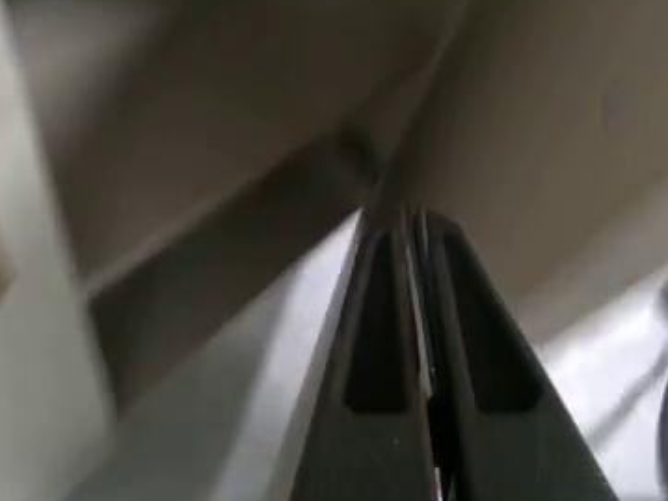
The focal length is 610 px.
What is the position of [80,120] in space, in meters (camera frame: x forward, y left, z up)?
(0.411, 0.166, 0.086)

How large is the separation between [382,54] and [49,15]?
0.26 metres

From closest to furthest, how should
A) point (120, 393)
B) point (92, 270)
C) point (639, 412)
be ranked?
point (92, 270), point (120, 393), point (639, 412)

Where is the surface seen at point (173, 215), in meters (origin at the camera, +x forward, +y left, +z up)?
(0.386, 0.099, 0.022)

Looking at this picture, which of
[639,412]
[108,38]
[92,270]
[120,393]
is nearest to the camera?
[92,270]

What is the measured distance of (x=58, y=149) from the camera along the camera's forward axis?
0.39 m

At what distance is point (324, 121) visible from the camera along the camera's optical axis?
0.45 metres

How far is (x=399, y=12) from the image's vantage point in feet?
1.75

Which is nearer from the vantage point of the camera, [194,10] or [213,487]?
[194,10]

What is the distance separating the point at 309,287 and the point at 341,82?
0.40 meters

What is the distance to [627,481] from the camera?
0.80 meters

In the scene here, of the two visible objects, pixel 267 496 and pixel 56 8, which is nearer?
pixel 56 8

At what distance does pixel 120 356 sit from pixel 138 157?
0.27 m

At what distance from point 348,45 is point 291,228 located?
267 mm

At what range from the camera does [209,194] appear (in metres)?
0.40

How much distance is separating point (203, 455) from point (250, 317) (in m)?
0.18

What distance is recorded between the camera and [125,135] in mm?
414

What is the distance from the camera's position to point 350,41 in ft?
1.68

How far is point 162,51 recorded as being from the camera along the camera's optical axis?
1.517ft

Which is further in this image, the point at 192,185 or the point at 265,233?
the point at 265,233

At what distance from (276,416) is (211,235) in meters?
0.24

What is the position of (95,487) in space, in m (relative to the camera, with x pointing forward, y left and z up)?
(0.663, 0.256, -0.255)

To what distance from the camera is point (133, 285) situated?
0.64 m
